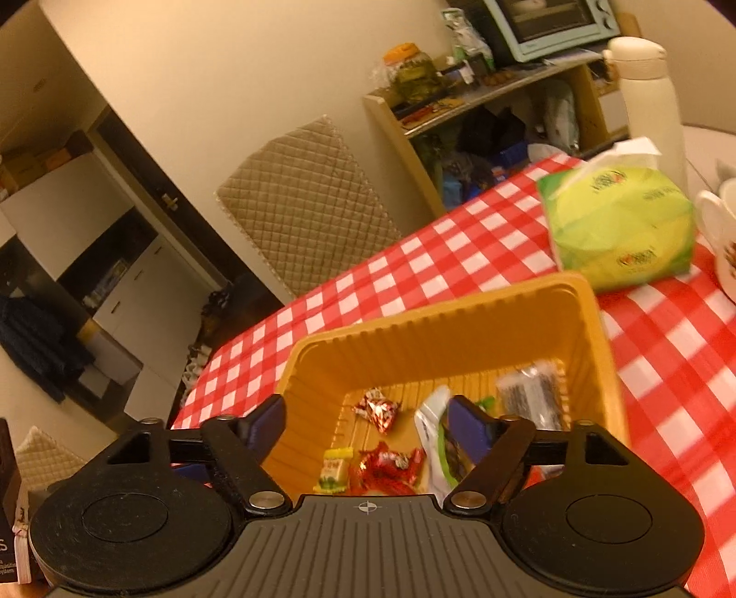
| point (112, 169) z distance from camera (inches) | 84.1 |
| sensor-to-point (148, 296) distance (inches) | 87.5 |
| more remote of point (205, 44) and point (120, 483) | point (205, 44) |
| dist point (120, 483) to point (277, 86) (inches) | 47.9 |
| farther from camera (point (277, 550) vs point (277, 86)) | point (277, 86) |
